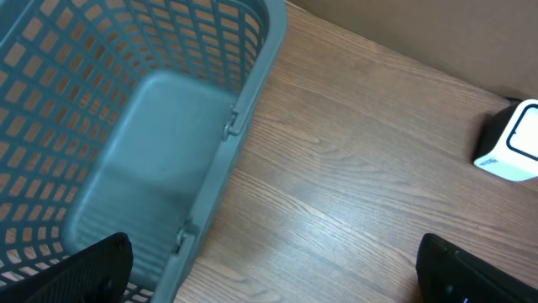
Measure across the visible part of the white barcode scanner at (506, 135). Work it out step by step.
Physical size ≈ 12.9 cm
Edges: (506, 108), (506, 178)
Size in pixels = 178 - 108 = 70 px
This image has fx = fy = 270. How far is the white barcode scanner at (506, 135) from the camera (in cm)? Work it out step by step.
Depth = focal length · physical size / size in pixels = 270 · 12.9 / 70 = 49.8 cm
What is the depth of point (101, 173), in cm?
49.2
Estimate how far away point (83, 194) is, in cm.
47.6
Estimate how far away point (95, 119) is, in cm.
44.4
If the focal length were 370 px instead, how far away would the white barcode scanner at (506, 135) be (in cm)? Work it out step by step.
Depth = focal length · physical size / size in pixels = 370 · 12.9 / 70 = 68.2 cm
